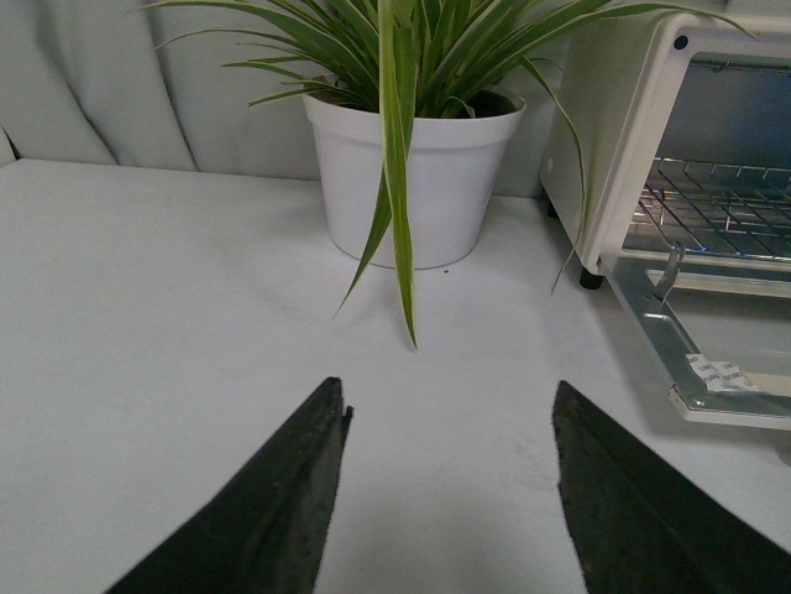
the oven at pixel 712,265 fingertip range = 13.0 inches
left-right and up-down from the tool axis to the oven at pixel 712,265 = right by 8.5 inches / down by 3.3 inches
